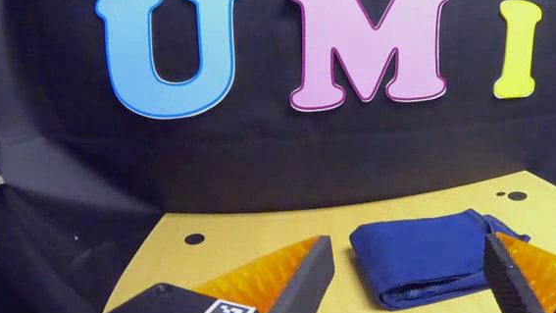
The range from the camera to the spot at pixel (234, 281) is 0.11 m.
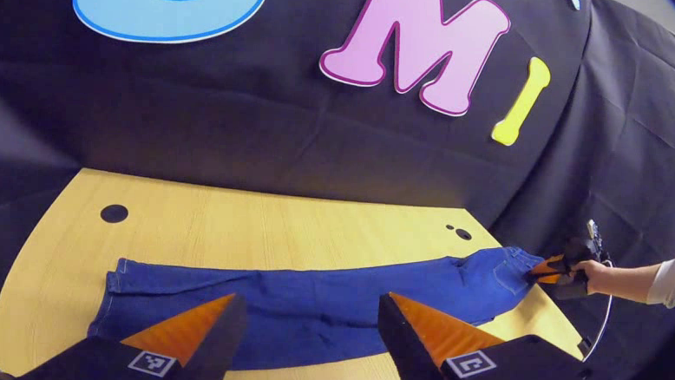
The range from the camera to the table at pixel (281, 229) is 0.52 m.
